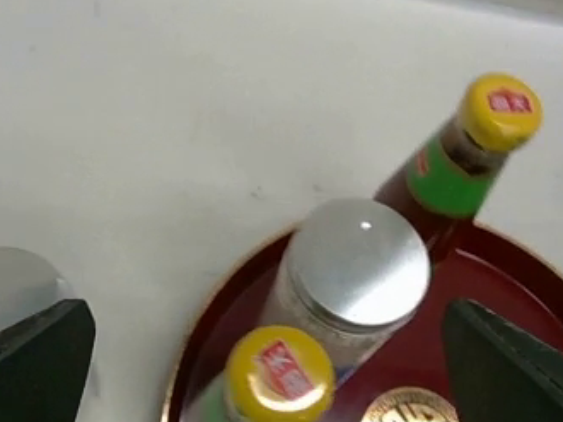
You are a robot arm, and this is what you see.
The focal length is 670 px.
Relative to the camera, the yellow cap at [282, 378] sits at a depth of 0.20m.
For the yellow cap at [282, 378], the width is 0.03m.
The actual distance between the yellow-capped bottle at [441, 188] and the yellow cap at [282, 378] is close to 0.14m.
